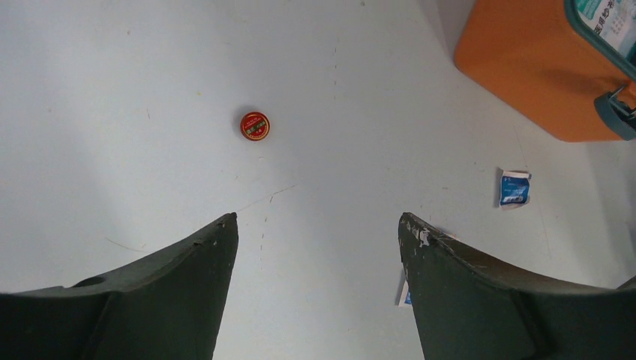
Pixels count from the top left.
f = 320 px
Determine if the end effector, advanced 300 mm along its pointing direction, would still be short of the teal packet at pixel (x=515, y=179).
No
How far left or right should I steer the arm to line up with the teal packet at pixel (x=515, y=179)? Reply in plain English.
Looks like 238 mm to the right.
